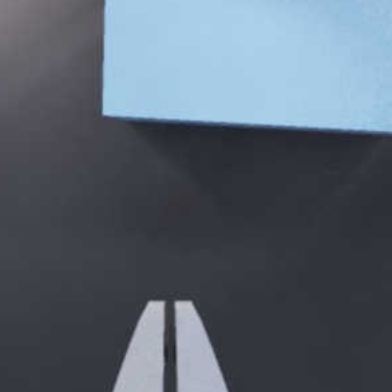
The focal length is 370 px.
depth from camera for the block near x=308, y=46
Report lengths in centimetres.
approx. 12.5 cm
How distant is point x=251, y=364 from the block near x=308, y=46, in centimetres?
approx. 18.4 cm
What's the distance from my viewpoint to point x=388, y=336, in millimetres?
approx. 233 mm
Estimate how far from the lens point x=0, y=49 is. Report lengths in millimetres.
approx. 183 mm
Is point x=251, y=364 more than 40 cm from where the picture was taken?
no
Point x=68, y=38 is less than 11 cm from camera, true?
no
